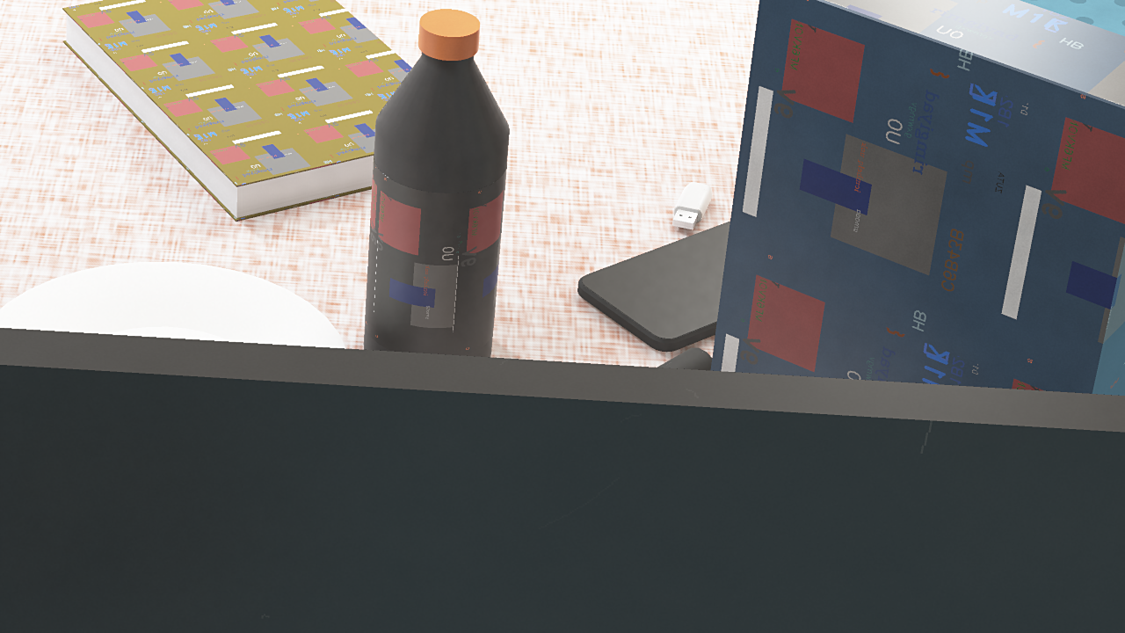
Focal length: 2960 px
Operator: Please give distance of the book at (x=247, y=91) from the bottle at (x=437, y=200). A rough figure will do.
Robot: Somewhere around 0.3 m.
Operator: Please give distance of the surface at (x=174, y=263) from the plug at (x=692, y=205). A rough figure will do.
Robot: Somewhere around 0.3 m.
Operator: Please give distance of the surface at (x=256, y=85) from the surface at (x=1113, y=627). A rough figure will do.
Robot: Somewhere around 0.9 m.
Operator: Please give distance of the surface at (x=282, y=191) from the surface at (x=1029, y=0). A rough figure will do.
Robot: Somewhere around 2.3 m.
